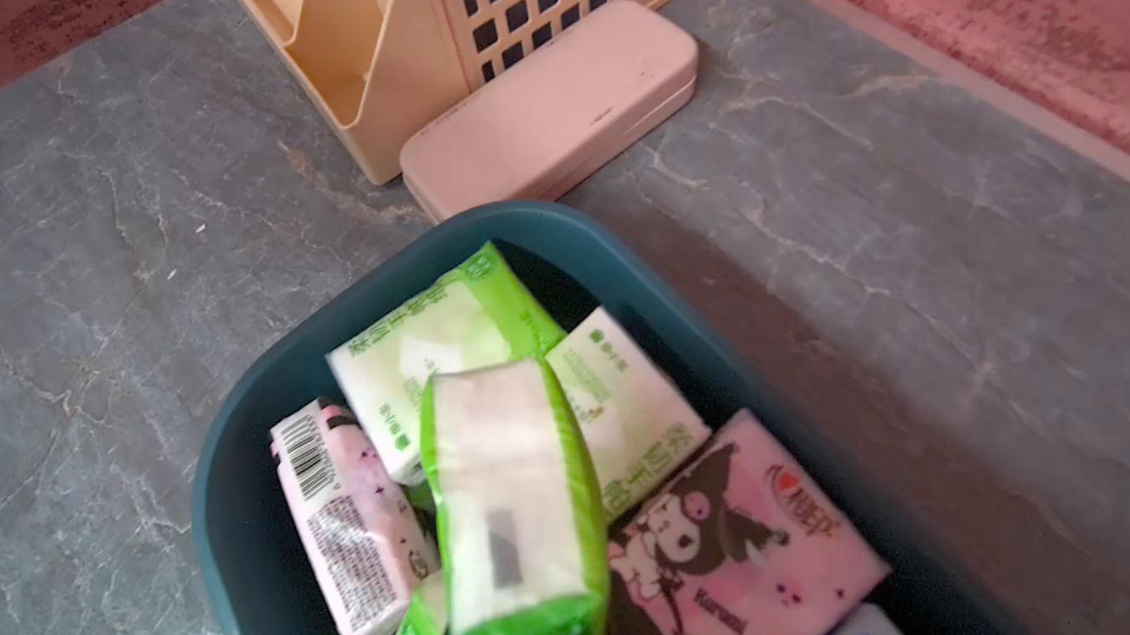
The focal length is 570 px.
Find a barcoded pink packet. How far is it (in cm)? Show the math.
Location: (373, 555)
Edge pixels: (309, 403), (399, 620)
Span in pixels = sqrt((399 - 309)^2 + (620 - 403)^2) = 235 px
Actual span: about 7.3 cm
Distance = focal length * actual span / span in pixels = 570 * 7.3 / 235 = 17.7 cm
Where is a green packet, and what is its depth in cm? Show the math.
Location: (474, 323)
Edge pixels: (363, 426), (529, 292)
Span in pixels = sqrt((529 - 363)^2 + (426 - 292)^2) = 213 px
Actual span: about 7.1 cm
Distance = focal length * actual span / span in pixels = 570 * 7.1 / 213 = 19.0 cm
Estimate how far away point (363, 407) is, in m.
0.194
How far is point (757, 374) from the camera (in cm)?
17.5
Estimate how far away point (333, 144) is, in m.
0.345
